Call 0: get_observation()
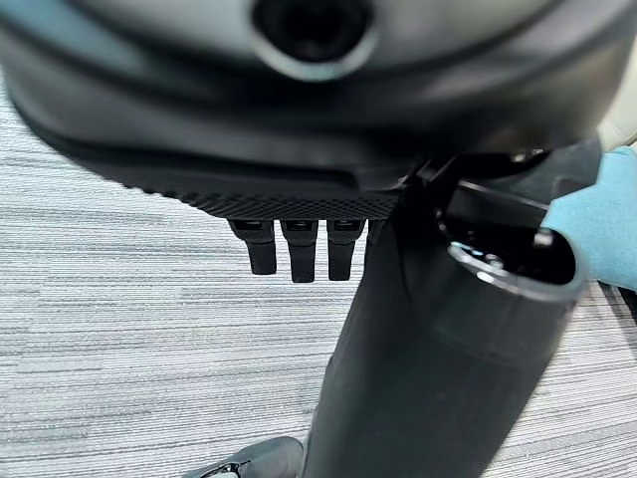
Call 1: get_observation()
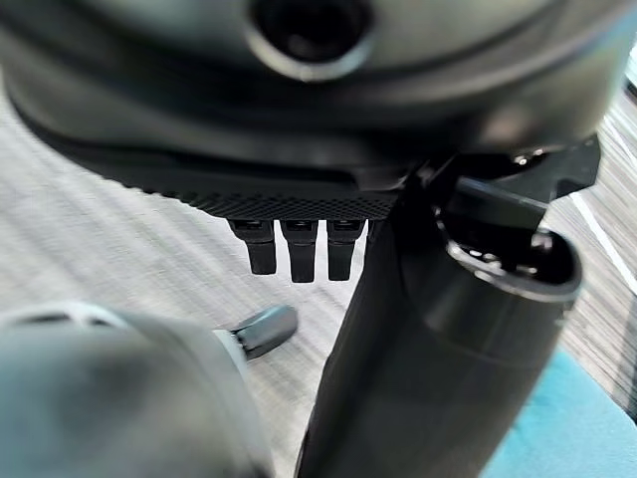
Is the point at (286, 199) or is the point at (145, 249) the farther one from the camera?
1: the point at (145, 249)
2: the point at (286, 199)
1

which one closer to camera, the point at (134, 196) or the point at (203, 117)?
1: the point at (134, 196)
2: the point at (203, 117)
2

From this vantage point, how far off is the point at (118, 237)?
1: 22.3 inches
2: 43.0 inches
1

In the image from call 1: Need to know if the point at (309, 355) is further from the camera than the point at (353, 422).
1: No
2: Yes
2

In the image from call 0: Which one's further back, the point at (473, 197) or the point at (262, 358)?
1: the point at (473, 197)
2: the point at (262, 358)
2

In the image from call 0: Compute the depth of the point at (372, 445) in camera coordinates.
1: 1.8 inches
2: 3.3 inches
2

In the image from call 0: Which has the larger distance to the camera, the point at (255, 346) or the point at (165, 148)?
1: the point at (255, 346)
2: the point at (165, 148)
1

